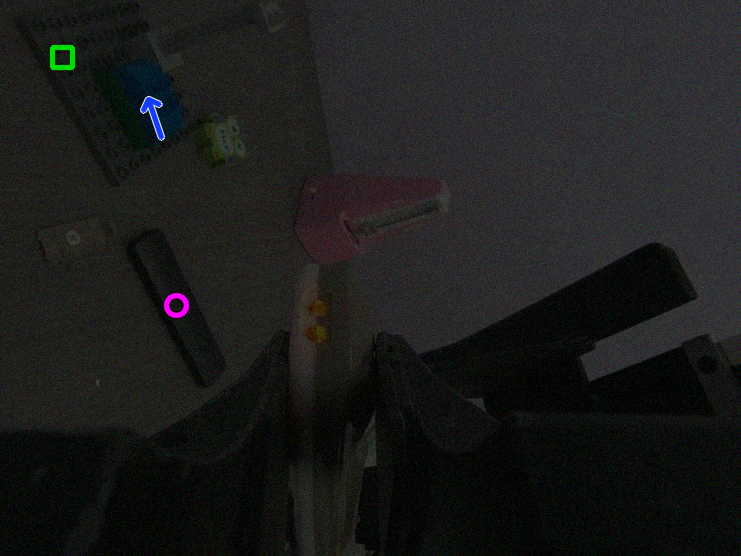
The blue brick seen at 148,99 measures 3.6 centimeters across.
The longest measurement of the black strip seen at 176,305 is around 15.3 centimeters.
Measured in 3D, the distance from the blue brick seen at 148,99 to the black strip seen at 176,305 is 17.2 centimeters.
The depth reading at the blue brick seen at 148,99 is 38.9 centimeters.
